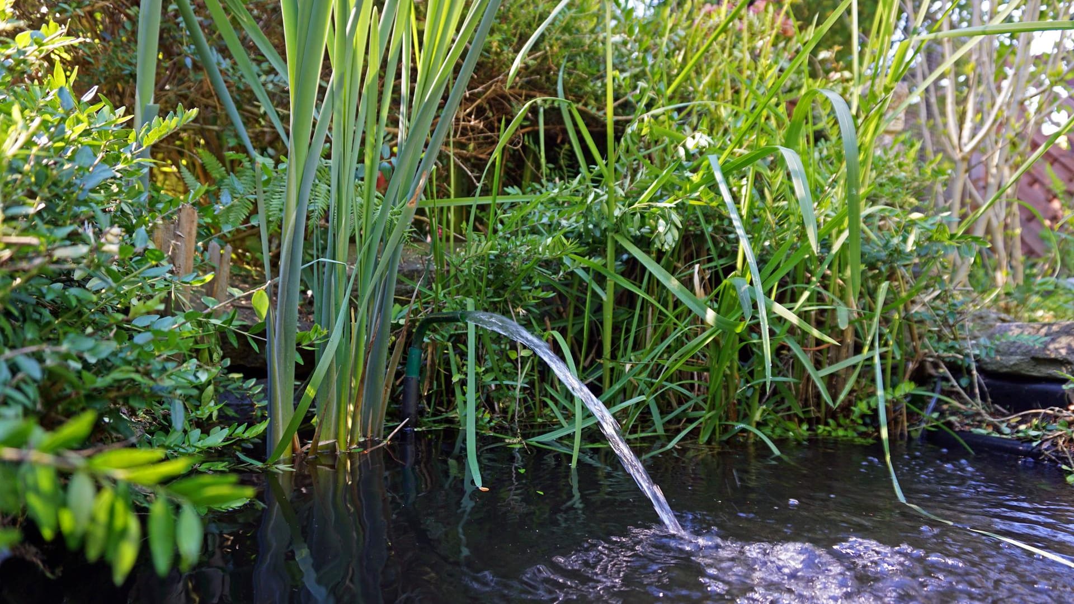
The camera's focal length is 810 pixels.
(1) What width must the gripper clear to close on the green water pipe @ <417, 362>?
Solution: 0.025 meters
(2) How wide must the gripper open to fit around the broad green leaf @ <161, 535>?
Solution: 0.014 meters
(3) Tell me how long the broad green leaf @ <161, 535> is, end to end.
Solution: 0.045 meters
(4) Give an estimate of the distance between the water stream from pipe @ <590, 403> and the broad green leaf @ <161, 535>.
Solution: 0.677 meters
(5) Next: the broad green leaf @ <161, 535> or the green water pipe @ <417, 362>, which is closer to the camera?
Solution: the broad green leaf
